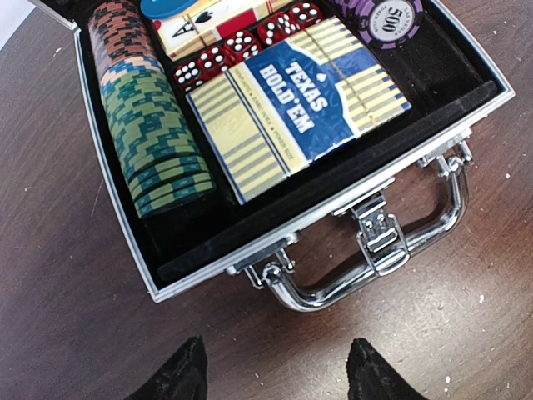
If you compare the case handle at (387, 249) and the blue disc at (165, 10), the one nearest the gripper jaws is the case handle.
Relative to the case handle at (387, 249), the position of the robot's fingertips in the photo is lower.
